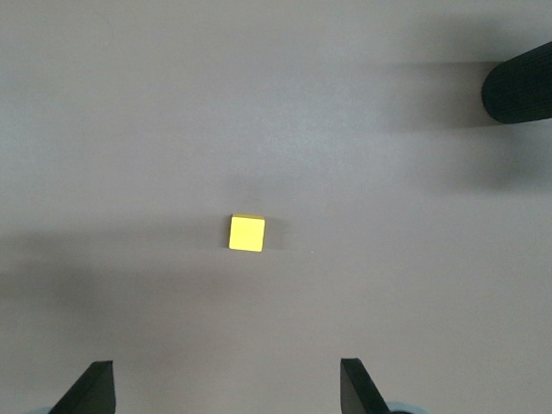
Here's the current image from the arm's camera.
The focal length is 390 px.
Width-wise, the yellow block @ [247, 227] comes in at 1.9 in.
